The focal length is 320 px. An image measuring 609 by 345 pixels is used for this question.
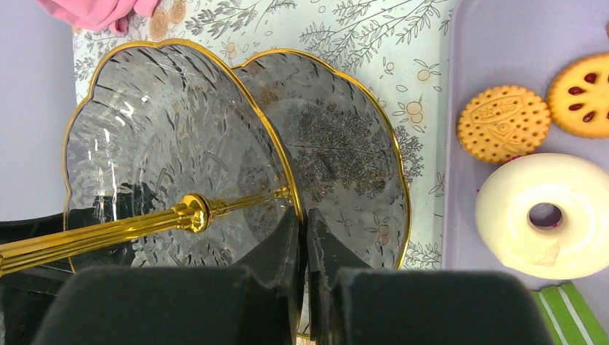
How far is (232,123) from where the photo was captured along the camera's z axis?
0.16m

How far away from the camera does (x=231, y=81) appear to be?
14.6cm

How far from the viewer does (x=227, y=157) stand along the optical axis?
0.541 feet

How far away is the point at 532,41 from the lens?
0.19m

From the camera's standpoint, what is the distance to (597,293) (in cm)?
17.8

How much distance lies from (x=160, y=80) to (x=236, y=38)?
18.0 cm

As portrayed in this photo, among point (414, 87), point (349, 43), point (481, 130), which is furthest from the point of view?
point (349, 43)

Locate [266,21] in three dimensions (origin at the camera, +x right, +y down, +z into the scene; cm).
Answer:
(-3.6, -14.4, 30.1)

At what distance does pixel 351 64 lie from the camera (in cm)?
25.6

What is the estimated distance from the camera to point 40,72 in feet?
1.72

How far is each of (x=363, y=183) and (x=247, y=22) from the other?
19.8cm

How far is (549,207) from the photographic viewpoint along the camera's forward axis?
176 mm

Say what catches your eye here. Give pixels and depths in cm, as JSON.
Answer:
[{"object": "white doughnut", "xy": [547, 216], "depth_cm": 17.6}, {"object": "biscuit", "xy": [503, 123], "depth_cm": 18.9}]

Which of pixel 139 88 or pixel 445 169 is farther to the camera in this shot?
pixel 445 169

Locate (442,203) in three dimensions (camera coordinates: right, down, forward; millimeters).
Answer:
(99, 22, 223)

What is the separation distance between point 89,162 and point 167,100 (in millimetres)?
76

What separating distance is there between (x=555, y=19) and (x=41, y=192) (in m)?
0.69

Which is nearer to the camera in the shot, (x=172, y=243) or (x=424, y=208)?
(x=172, y=243)
